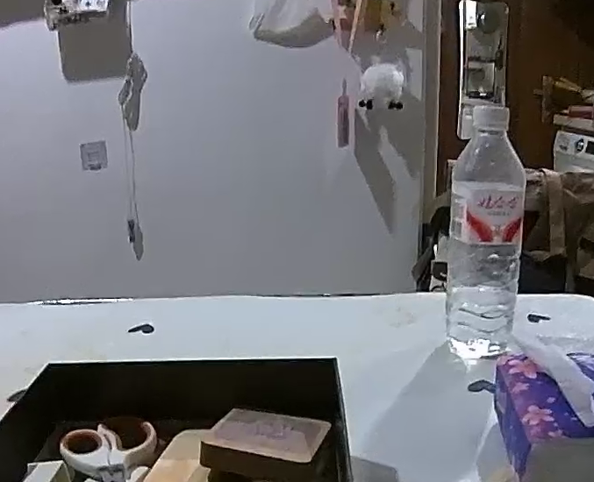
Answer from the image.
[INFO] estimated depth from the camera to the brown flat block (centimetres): 36
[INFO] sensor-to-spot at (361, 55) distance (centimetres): 123
